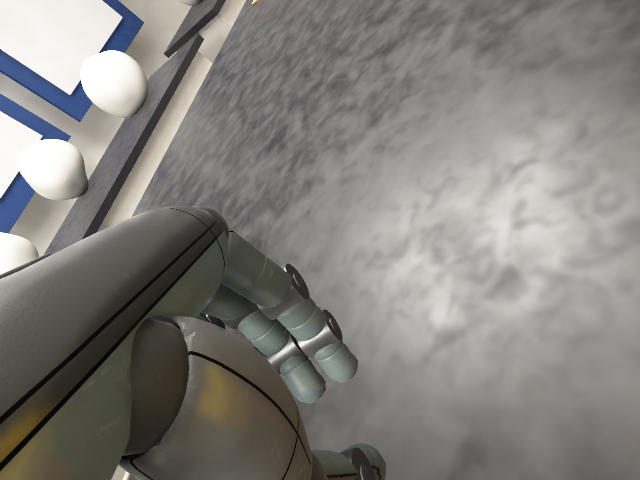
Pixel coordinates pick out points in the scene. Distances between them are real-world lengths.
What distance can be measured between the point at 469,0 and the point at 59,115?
3812mm

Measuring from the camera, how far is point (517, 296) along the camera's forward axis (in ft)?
1.075

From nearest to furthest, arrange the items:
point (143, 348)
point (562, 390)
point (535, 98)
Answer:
point (143, 348) → point (562, 390) → point (535, 98)

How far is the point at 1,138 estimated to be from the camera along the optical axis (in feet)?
9.509

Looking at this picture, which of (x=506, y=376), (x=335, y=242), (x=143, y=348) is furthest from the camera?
(x=335, y=242)

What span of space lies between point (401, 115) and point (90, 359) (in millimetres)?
527

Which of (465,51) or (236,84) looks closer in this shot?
(465,51)

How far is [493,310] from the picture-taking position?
0.335m

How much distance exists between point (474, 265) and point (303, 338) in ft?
0.737

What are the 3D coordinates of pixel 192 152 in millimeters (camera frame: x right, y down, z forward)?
(-326, -224, 1082)

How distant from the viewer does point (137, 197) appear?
204.3 cm

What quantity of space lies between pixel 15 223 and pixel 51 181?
1.537 metres

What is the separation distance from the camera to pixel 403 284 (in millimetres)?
410

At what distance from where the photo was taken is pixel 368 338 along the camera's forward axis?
1.336 feet

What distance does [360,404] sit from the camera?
0.378 m

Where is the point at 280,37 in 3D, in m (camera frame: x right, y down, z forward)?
(-0.097, -0.498, 1.041)

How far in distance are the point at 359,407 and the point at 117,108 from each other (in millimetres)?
2391

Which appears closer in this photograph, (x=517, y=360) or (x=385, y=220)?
(x=517, y=360)

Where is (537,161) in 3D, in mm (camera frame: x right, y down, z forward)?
(192, -69, 373)

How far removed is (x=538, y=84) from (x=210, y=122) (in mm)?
862

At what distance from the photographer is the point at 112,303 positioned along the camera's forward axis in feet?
0.262

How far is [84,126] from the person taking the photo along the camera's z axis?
11.846 ft

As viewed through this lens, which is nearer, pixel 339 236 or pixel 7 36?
pixel 339 236
